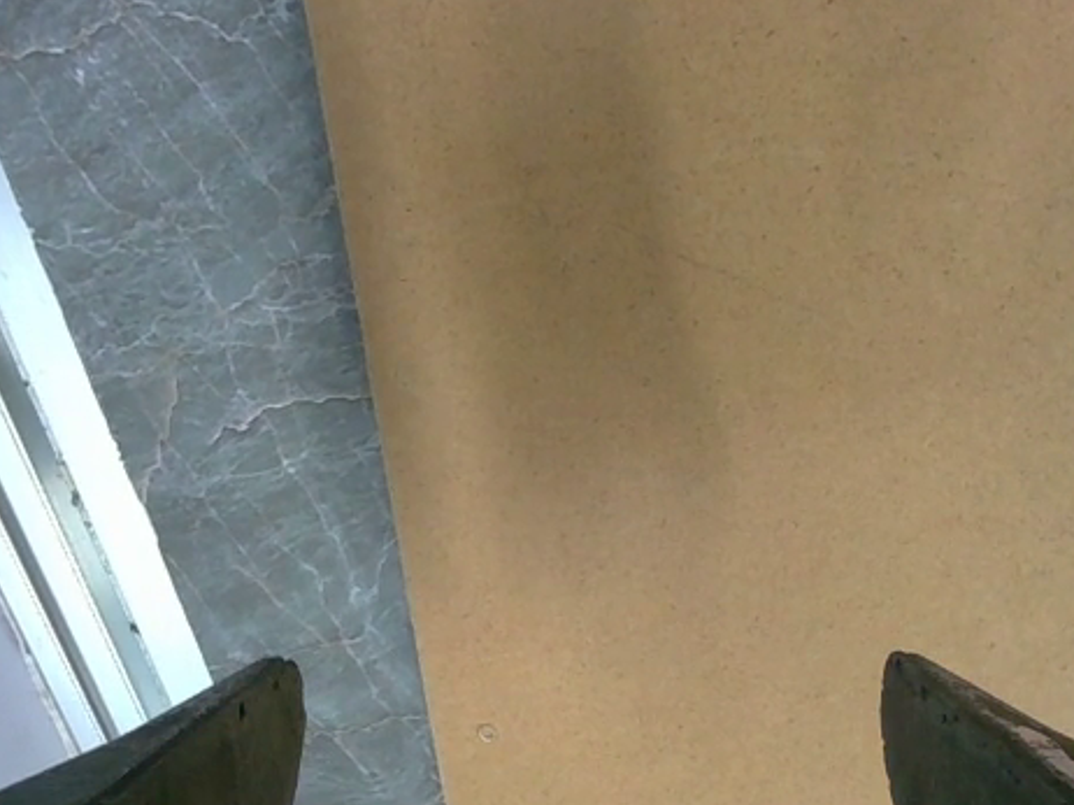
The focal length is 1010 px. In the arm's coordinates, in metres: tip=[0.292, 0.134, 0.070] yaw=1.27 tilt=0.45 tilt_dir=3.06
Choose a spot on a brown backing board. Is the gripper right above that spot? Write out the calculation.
Brown backing board: at (977, 326)
Going straight down, the gripper lands at: (618, 517)
Error right in the image: about 0.064 m
Error up in the image: about 0.039 m
Image right, in the arm's axes = (cos(yaw), sin(yaw)) = (cos(1.27), sin(1.27)) = (0.296, 0.955)
Image up, in the arm's axes = (-sin(yaw), cos(yaw)) = (-0.955, 0.296)
Move = error right * image right + error up * image up = 0.064 * (0.296, 0.955) + 0.039 * (-0.955, 0.296) = (-0.018, 0.073) m
Target = tip + move = (0.292, 0.134) + (-0.018, 0.073) = (0.274, 0.207) m
Length of the move = sqrt((-0.018)^2 + 0.073^2) = 0.075 m
Lined up (within 0.02 m)? 0.075 >= 0.02, so no
